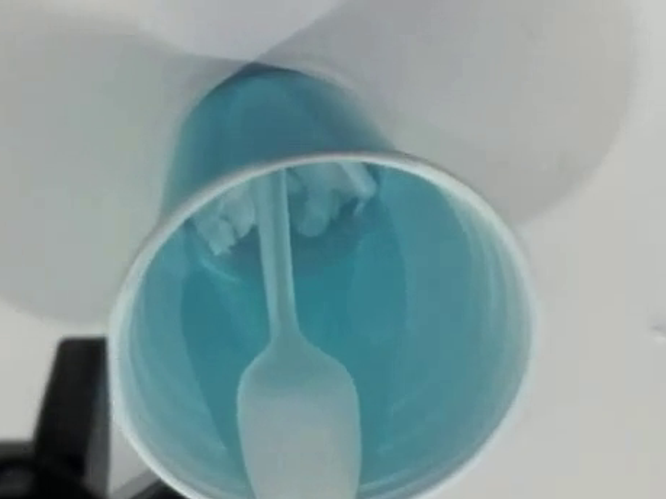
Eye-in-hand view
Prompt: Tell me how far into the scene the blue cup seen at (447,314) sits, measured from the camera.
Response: approximately 29.0 cm

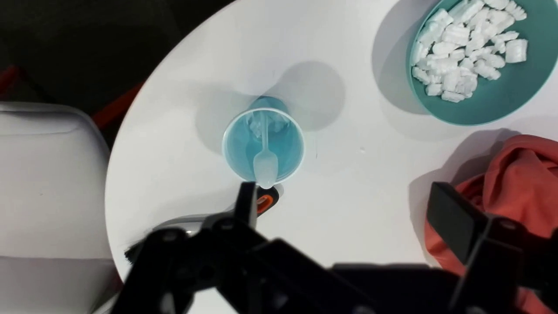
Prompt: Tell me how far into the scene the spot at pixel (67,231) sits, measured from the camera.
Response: approximately 87.5 cm

